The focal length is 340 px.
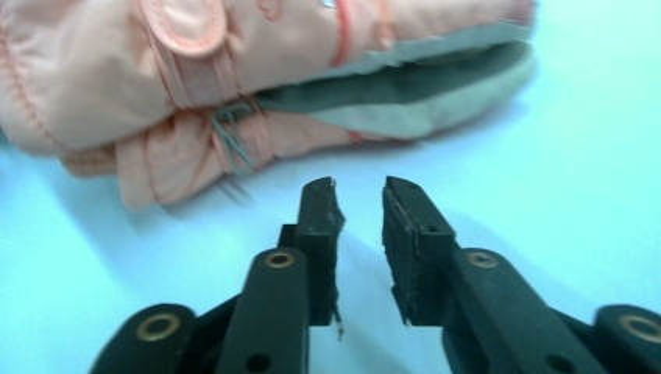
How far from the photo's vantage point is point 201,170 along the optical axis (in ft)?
0.495

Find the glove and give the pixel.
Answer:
(236,80)

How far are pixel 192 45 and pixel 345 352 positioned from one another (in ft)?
0.388

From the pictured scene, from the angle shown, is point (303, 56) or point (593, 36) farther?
point (593, 36)

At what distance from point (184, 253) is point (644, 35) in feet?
0.893

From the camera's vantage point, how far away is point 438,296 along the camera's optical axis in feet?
0.246

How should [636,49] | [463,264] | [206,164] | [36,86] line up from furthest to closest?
[636,49]
[206,164]
[36,86]
[463,264]

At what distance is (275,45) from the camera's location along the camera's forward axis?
12.2 cm

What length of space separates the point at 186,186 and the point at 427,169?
11.0 cm

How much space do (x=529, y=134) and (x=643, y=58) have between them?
88 millimetres

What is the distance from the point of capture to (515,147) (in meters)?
0.161

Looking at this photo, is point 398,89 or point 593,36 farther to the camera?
point 593,36

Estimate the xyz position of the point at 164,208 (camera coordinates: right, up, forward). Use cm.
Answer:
(-7.8, -1.0, 15.9)

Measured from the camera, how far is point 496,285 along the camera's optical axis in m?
0.060

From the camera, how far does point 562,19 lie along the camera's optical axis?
0.206 metres

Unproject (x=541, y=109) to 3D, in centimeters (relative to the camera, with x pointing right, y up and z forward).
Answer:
(10.8, 3.9, 17.1)

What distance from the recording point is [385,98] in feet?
0.495

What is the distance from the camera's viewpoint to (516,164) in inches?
6.16
